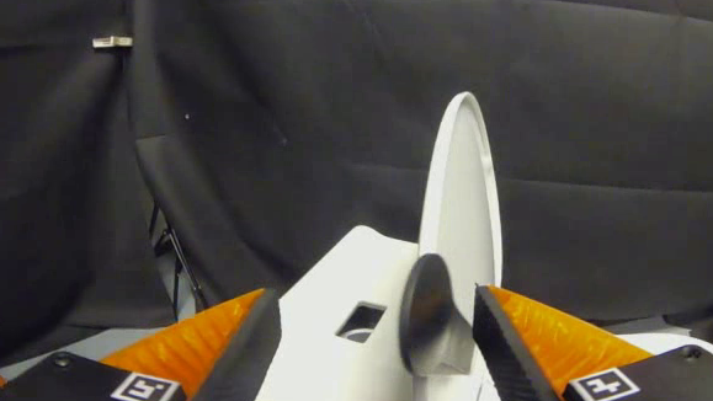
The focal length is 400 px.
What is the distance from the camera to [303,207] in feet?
3.117

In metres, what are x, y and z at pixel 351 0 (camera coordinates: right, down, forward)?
(-0.014, -0.434, 0.682)

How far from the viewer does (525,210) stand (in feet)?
2.478

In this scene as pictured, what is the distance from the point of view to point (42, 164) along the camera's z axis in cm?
83.3

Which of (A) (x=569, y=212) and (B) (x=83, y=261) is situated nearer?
(A) (x=569, y=212)

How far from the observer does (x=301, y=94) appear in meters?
0.809

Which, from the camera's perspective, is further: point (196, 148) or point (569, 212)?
point (196, 148)

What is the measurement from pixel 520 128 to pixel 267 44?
1.818 ft

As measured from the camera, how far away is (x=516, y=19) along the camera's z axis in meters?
0.595

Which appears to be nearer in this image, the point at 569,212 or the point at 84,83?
the point at 569,212

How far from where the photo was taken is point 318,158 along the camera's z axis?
87.0 centimetres

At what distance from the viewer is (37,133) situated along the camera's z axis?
0.792 m

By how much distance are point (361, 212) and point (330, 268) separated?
0.439m

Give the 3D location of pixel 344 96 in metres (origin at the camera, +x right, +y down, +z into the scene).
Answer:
(-0.026, -0.236, 0.780)

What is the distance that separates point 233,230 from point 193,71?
507 millimetres

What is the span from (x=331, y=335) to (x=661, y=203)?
704 millimetres

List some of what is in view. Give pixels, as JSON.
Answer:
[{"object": "white toilet", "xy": [347, 395]}]

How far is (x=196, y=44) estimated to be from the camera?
0.859 meters
